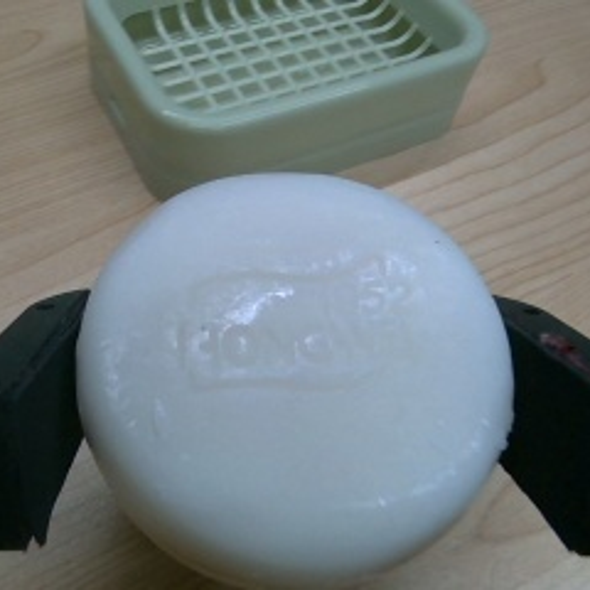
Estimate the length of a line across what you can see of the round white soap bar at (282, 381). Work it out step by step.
Physical size ≈ 6.1 cm
Opposite edges: (79, 381), (510, 381)
Size in pixels = 510 - 79 = 431 px
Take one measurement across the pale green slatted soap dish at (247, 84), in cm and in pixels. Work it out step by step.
Physical size ≈ 12.5 cm
Opposite edges: (99, 99), (460, 99)
Size in pixels = 460 - 99 = 361 px
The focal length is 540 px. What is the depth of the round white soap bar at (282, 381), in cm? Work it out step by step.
Depth = focal length × physical size / size in pixels = 540 × 6.1 / 431 = 7.6 cm
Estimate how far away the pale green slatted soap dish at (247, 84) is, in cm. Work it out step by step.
Depth = focal length × physical size / size in pixels = 540 × 12.5 / 361 = 18.7 cm
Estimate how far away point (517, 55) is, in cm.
22.7
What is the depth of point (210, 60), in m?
0.185
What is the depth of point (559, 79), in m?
0.221
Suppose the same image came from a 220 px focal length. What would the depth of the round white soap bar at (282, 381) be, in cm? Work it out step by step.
Depth = focal length × physical size / size in pixels = 220 × 6.1 / 431 = 3.1 cm
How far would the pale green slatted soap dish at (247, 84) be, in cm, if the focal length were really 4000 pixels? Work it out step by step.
Depth = focal length × physical size / size in pixels = 4000 × 12.5 / 361 = 138.5 cm
